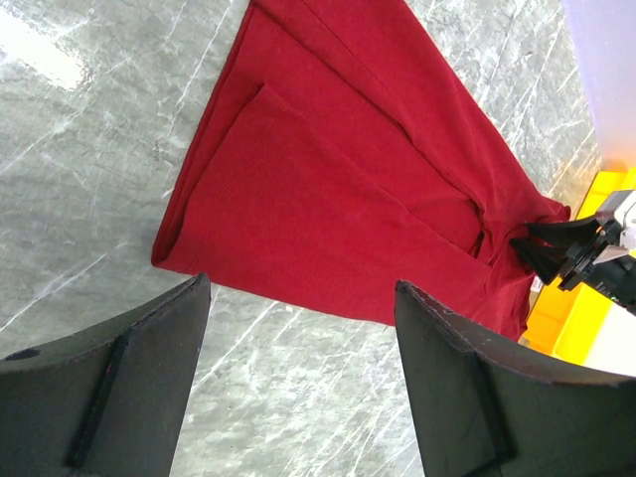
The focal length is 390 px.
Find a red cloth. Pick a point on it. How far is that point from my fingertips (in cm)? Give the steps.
Where the fingertips would meet: pixel (301, 287), depth ≈ 14.9 cm
Red cloth: pixel (348, 173), depth ≈ 32.7 cm
Forward = object depth − fingertip depth = 32.7 − 14.9 = 17.8 cm
Right of the fingertips ≈ 3.3 cm
Down from the fingertips ≈ -7.4 cm
Total distance = √(forward² + right² + down²) = √(17.8² + 3.3² + (-7.4)²) = 19.6 cm
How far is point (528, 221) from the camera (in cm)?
56.2
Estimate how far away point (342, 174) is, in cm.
32.6
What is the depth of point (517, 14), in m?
0.433
